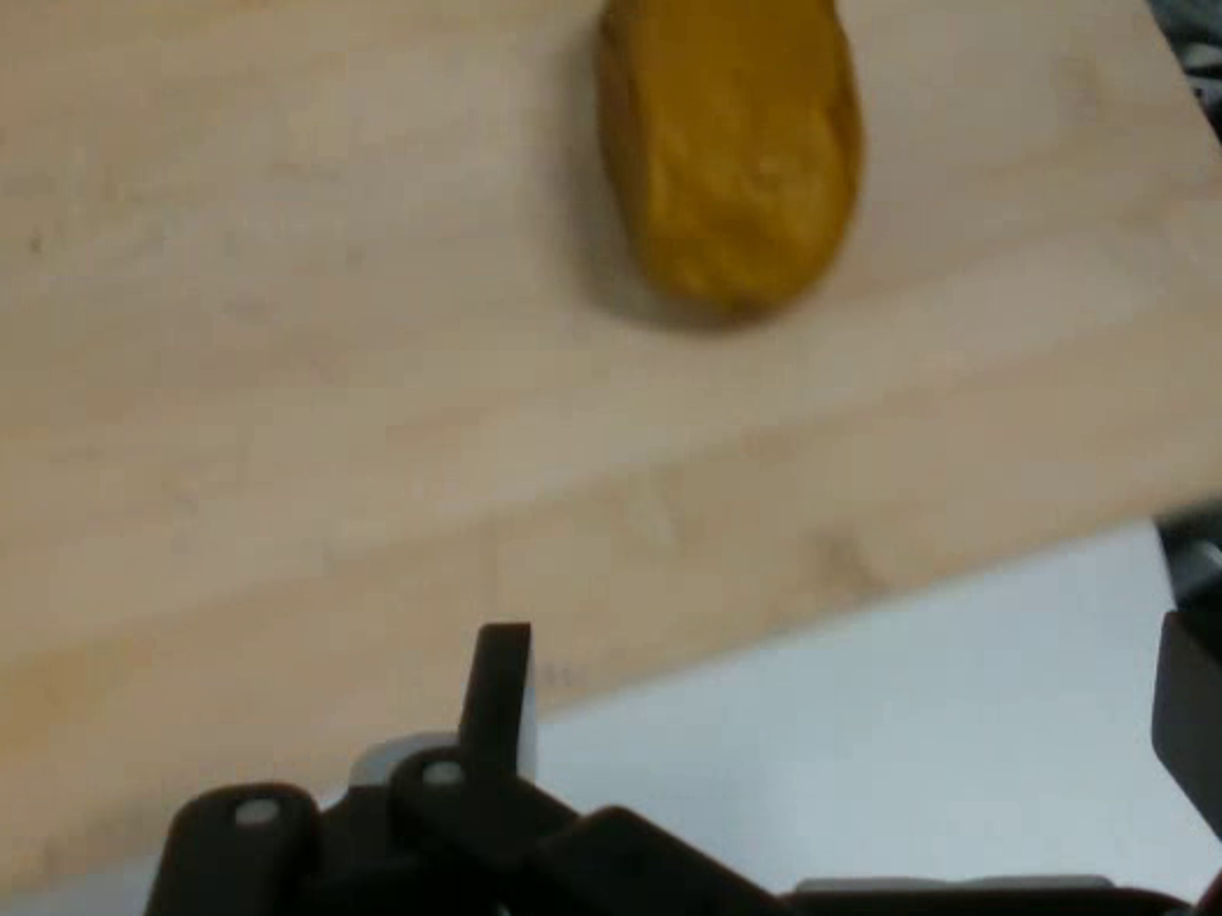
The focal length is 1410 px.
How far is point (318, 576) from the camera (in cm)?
29.8
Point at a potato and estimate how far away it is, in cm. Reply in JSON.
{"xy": [732, 118], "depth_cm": 30.8}
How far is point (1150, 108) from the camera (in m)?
0.36
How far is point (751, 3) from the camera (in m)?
0.32
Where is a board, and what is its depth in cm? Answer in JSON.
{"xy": [213, 407], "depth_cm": 31.2}
